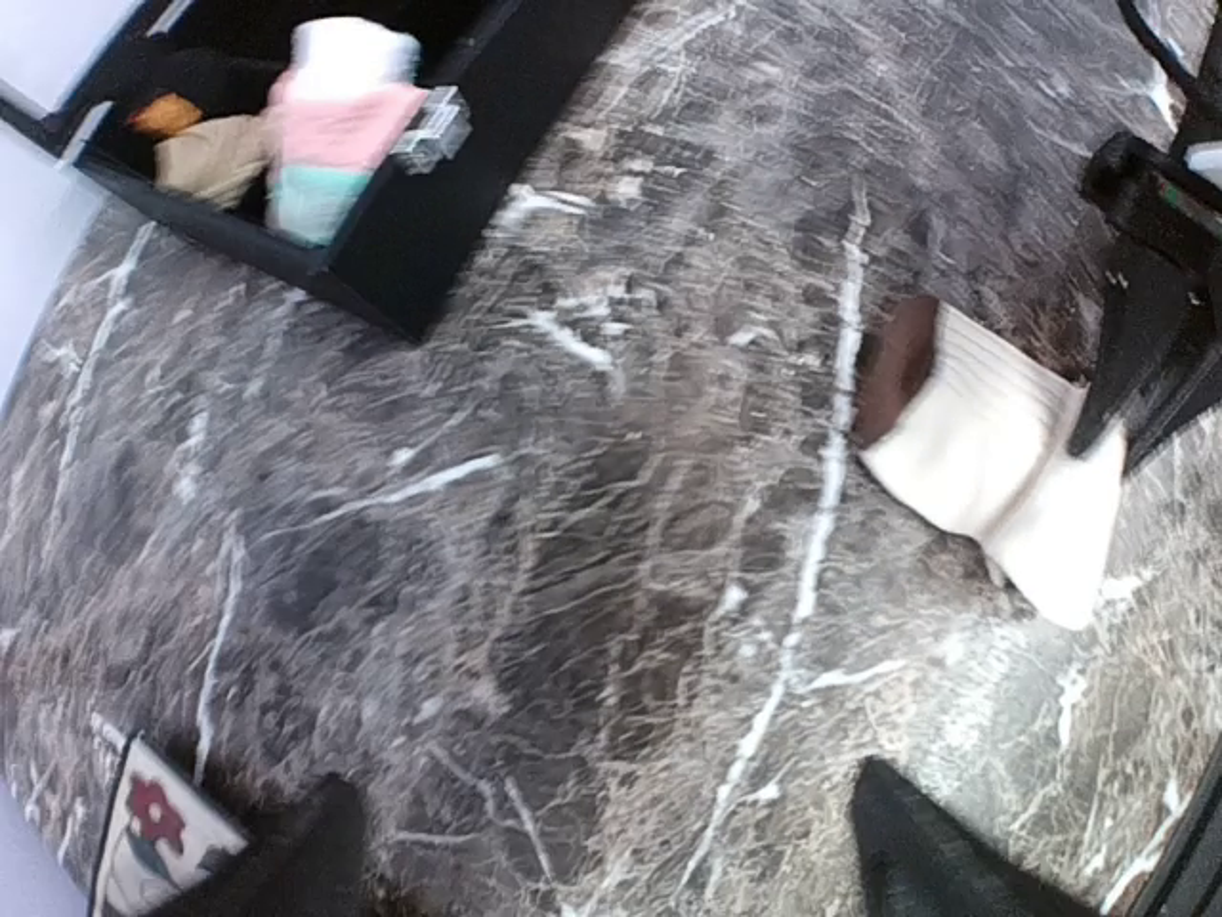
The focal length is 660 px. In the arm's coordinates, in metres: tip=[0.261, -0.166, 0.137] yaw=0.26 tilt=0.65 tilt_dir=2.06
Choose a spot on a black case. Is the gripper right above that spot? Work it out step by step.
Black case: at (516, 56)
Where the gripper would land: (675, 693)
Gap right in the image ≈ -0.043 m
Gap up in the image ≈ 0.234 m
Image right, in the arm's axes = (cos(yaw), sin(yaw)) = (cos(0.26), sin(0.26)) = (0.966, 0.257)
Image up, in the arm's axes = (-sin(yaw), cos(yaw)) = (-0.257, 0.966)
Move = gap right × image right + gap up × image up = -0.043 × (0.966, 0.257) + 0.234 × (-0.257, 0.966) = (-0.102, 0.215) m
Goal = tip + move = (0.261, -0.166) + (-0.102, 0.215) = (0.159, 0.049) m
Distance to move = √((-0.102)² + 0.215²) = 0.238 m
Lined up (within 0.02 m)? 0.238 ≥ 0.02, so no
